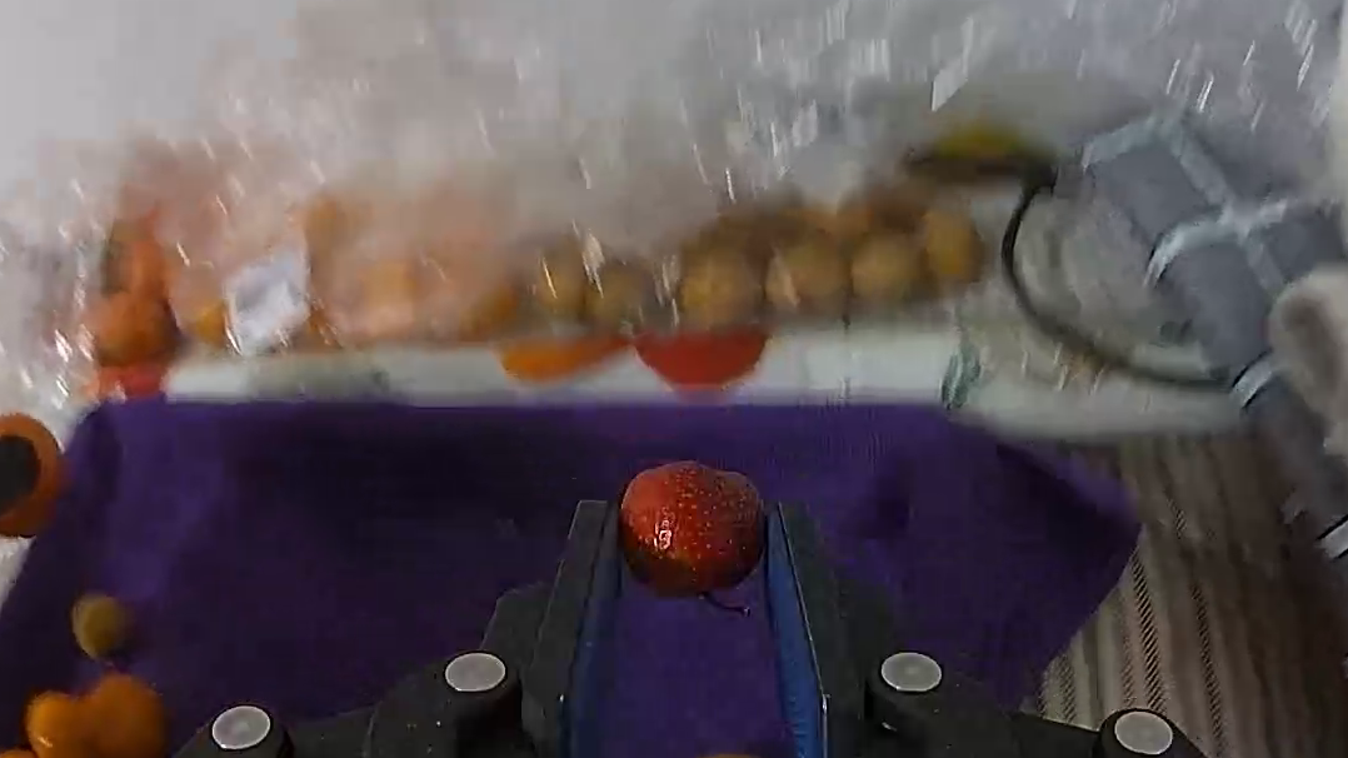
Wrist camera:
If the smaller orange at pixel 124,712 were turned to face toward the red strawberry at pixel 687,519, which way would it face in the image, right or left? right
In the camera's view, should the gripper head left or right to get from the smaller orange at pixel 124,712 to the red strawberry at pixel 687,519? right
